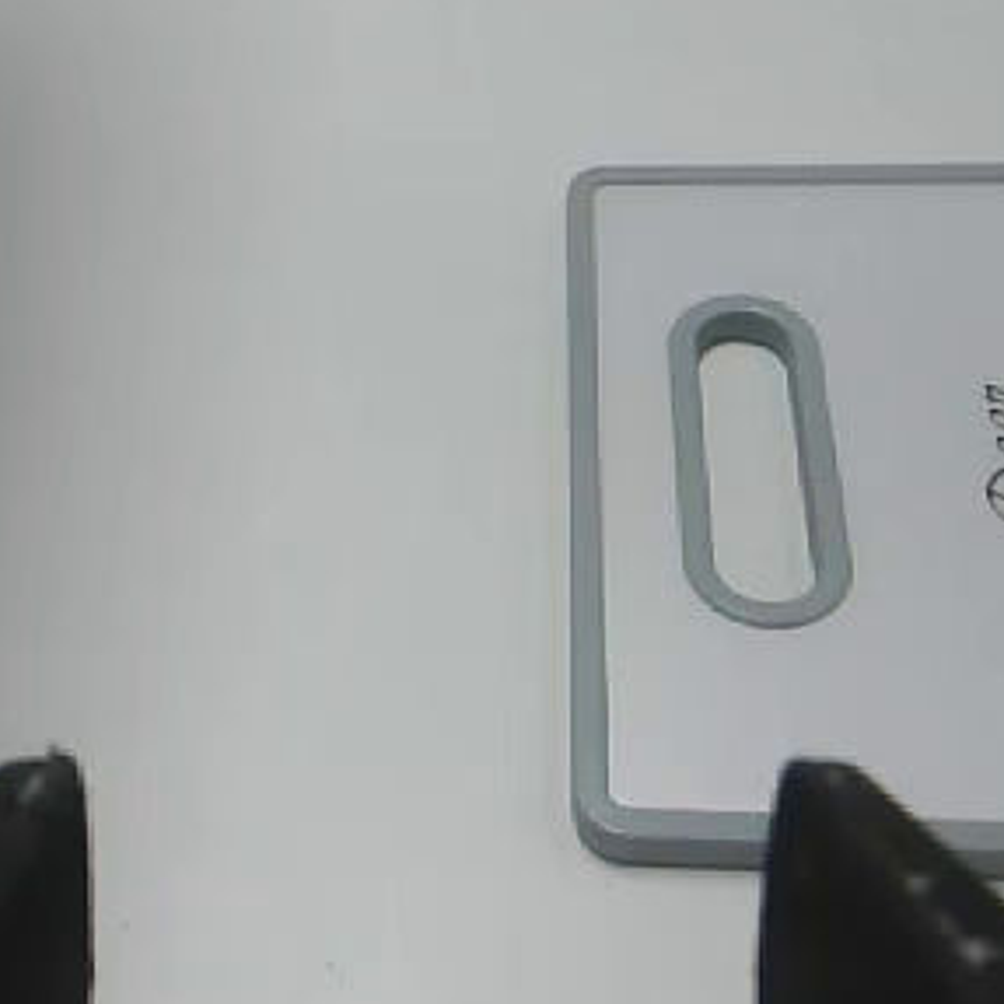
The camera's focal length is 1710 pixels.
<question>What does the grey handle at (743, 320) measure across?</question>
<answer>About 41 mm</answer>
